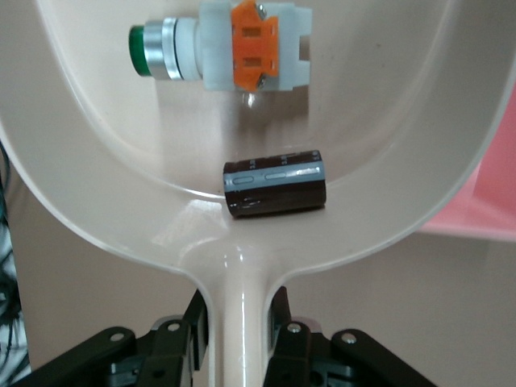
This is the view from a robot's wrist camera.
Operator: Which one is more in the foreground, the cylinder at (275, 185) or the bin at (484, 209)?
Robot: cylinder
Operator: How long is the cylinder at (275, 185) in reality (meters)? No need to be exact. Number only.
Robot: 0.05
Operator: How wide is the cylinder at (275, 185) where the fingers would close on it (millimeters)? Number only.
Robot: 31
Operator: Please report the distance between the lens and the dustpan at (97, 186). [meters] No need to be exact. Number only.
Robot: 0.16
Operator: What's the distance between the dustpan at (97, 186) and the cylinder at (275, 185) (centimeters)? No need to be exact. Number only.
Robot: 9
